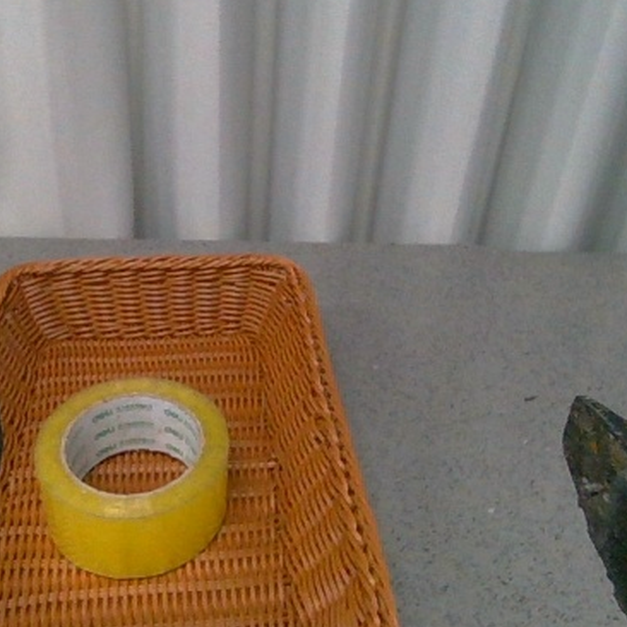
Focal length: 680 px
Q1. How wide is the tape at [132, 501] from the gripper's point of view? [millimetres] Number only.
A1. 100

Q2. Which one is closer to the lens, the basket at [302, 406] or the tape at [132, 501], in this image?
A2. tape

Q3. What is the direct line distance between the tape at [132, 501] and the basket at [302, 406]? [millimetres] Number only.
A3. 132

